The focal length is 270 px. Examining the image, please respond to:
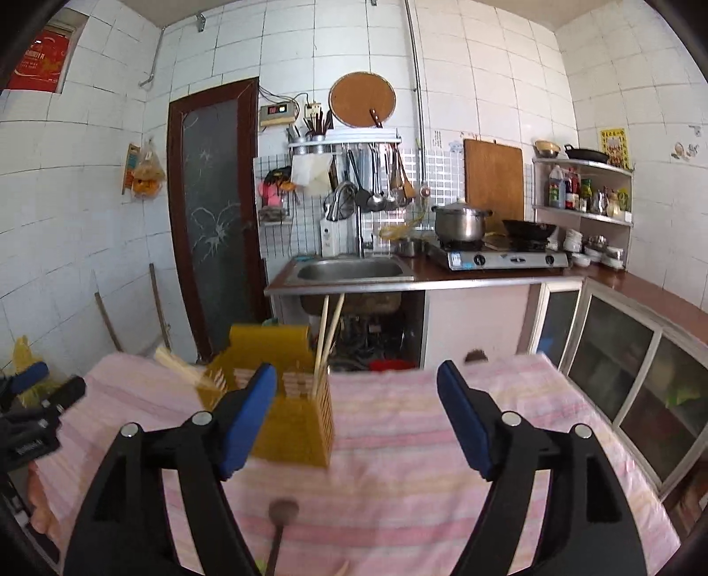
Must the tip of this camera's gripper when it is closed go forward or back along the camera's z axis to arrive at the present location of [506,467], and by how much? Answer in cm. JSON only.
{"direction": "back", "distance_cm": 7.8}

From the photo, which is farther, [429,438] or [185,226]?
[185,226]

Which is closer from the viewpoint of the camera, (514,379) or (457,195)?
(514,379)

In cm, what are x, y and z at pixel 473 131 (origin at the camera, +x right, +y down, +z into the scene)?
(71.0, -95.7, 132.5)

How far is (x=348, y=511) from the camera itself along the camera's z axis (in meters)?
0.231

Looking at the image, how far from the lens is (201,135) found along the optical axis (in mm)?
1285

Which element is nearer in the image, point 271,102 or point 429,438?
point 429,438

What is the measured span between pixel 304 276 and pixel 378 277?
0.317 metres

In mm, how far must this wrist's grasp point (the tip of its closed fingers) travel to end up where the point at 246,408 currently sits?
61

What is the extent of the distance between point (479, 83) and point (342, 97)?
89.3 centimetres

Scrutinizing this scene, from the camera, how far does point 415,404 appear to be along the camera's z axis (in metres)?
0.392

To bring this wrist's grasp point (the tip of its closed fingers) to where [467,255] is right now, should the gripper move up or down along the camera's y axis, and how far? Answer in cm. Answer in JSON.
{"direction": "up", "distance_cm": 18.2}

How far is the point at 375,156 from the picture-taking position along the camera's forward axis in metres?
1.333

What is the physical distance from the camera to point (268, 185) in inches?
53.62

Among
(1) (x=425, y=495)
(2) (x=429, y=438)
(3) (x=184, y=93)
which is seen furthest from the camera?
(3) (x=184, y=93)

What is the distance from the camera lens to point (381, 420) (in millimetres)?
369

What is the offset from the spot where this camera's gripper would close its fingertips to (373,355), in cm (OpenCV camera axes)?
(9.8, 31.8, 134.1)

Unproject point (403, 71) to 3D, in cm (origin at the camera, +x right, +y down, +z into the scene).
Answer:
(28.2, -128.5, 119.7)

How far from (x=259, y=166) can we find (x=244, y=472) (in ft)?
4.871

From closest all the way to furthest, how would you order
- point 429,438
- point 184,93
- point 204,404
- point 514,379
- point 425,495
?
point 425,495 < point 204,404 < point 429,438 < point 514,379 < point 184,93

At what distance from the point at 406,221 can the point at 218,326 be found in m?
1.400

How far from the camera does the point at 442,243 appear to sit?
122.3cm

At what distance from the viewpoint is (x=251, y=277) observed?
1.584m

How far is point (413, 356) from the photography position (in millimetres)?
1252

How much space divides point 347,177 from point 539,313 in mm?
1187

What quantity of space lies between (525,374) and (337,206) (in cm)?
119.5

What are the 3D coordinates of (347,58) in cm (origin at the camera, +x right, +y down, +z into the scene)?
(-4.4, -135.2, 116.3)
